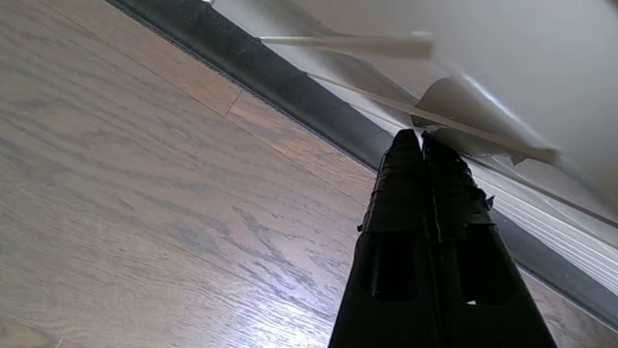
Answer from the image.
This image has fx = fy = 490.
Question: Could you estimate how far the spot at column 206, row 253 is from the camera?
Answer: 52.2 cm

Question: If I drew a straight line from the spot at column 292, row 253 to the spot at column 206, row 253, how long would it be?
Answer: 8.9 cm

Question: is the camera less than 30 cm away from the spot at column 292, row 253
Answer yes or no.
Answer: No

